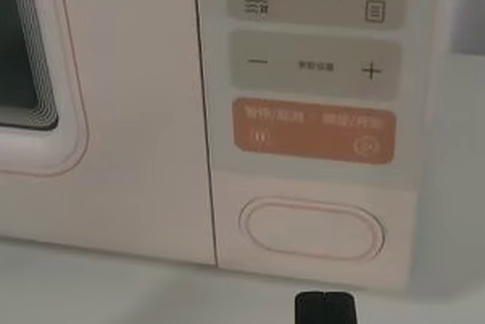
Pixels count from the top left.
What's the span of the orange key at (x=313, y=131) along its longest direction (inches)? 2.3 inches
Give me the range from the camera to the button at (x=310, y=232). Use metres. 0.252 metres
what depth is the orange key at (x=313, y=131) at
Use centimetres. 22.9 centimetres
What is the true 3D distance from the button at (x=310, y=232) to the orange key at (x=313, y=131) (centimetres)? 4.8 centimetres
